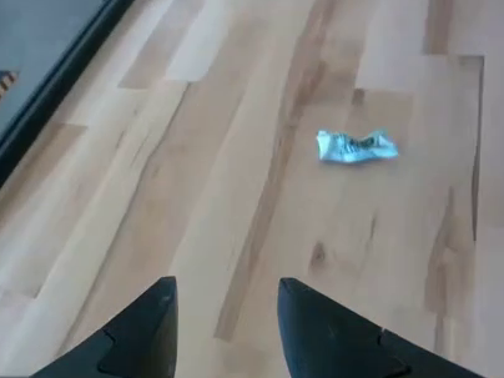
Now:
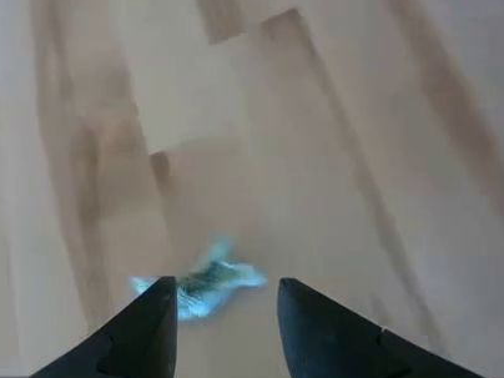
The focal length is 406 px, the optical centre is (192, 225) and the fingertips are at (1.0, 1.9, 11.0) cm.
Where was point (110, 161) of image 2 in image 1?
[328, 82]
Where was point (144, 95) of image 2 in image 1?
[368, 58]
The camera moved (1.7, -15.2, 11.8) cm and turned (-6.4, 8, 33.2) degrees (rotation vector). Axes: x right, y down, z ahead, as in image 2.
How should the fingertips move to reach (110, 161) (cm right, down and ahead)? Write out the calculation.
In image 1: (328, 82)
Lens distortion: small
Corrected for the turn = (328, 82) rotated by (6.4, -8, -33.2) degrees = (161, -3)
Parallax in y = -3 - 161 = -164 px
Pixels from centre = -3 - 225 = -228 px
Depth = (focal length * move down - pixels from centre * move ahead) / parallax = (406 * (-15.2) - (-228) * 11.8) / (-164) = (-6171.2 - (-2690.4)) / (-164) = -3480.8 / (-164) = 21.2 cm
Right of the camera = (x - centre x) * depth / focal length = (110 - 192) * 21.2 / 406 = -4.3 cm
Down from the camera = (y - centre y) * depth / focal length = (161 - 225) * 21.2 / 406 = -3.3 cm
Offset = (right, down, depth) - fingertips = (-4.3, -3.3, 21.2) - (1.0, 1.9, 11.0) = (-5.3, -5.2, 10.2) cm
Would closing now pinch that exact spot? no
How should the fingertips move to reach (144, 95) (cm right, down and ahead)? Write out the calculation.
In image 1: (368, 58)
Lens distortion: small
Corrected for the turn = (368, 58) rotated by (6.4, -8, -33.2) degrees = (182, -46)
Parallax in y = -46 - 95 = -141 px
Pixels from centre = -46 - 225 = -271 px
Depth = (focal length * move down - pixels from centre * move ahead) / parallax = (406 * (-15.2) - (-271) * 11.8) / (-141) = (-6171.2 - (-3197.8)) / (-141) = -2973.4 / (-141) = 21.1 cm
Right of the camera = (x - centre x) * depth / focal length = (144 - 192) * 21.1 / 406 = -2.5 cm
Down from the camera = (y - centre y) * depth / focal length = (95 - 225) * 21.1 / 406 = -6.8 cm
Offset = (right, down, depth) - fingertips = (-2.5, -6.8, 21.1) - (1.0, 1.9, 11.0) = (-3.5, -8.7, 10.1) cm
Would closing now pinch that exact spot? no
